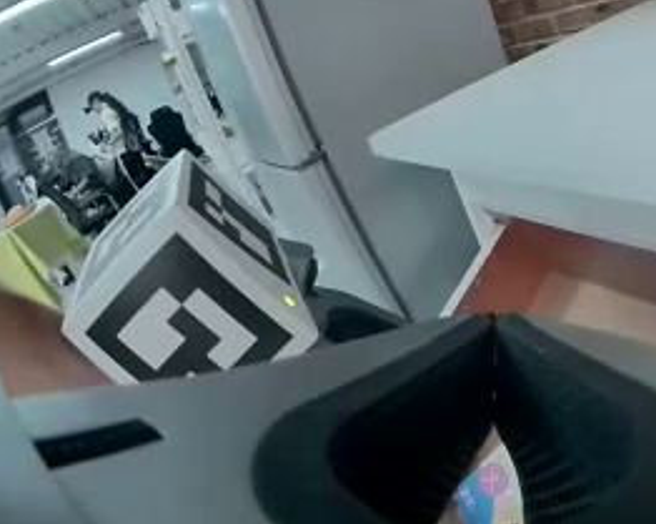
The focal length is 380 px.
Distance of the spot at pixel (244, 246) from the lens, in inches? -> 6.1 in
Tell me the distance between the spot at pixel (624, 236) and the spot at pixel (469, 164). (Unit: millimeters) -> 113 mm
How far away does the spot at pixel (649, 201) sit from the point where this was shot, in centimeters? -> 9.3 cm
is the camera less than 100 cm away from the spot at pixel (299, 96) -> yes
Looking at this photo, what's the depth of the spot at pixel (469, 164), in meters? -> 0.191 m
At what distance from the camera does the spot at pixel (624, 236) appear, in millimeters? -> 187 mm
